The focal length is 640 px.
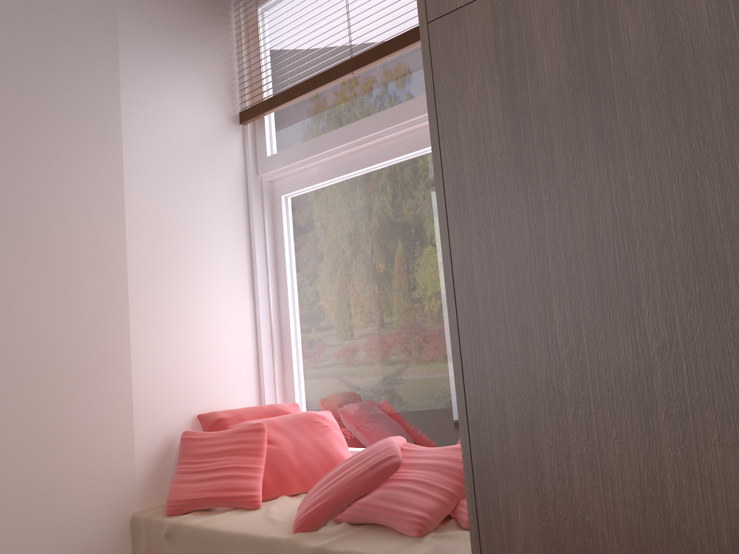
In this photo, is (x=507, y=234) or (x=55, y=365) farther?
(x=55, y=365)

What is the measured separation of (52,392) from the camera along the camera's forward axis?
2.20m

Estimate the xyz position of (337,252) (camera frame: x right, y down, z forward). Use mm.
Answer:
(-135, -102, 2698)

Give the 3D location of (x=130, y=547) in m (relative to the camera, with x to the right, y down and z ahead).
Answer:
(-0.85, 0.96, 2.27)

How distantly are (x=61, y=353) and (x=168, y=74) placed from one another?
122 cm

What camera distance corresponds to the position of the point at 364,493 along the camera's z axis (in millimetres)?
1828

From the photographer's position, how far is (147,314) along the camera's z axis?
245 centimetres

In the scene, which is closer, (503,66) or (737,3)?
(737,3)

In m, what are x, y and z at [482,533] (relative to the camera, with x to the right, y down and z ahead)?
(0.25, 0.56, 1.40)

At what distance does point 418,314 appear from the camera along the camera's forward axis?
241 centimetres

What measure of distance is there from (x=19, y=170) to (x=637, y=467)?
214 cm

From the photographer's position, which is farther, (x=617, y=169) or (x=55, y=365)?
(x=55, y=365)

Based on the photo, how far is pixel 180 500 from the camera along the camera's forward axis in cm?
218

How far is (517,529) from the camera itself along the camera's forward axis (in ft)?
4.41

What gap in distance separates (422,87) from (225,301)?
3.93ft

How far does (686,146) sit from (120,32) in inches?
86.6

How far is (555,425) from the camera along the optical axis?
1.30 m

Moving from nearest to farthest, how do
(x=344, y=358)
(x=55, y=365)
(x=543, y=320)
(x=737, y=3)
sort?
1. (x=737, y=3)
2. (x=543, y=320)
3. (x=55, y=365)
4. (x=344, y=358)

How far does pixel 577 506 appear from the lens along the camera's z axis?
4.13 ft

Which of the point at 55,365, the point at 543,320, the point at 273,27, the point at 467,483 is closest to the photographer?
the point at 543,320

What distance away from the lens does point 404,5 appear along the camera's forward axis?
7.62 ft

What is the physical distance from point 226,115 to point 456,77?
1657mm

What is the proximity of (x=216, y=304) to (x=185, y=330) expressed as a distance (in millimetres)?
191
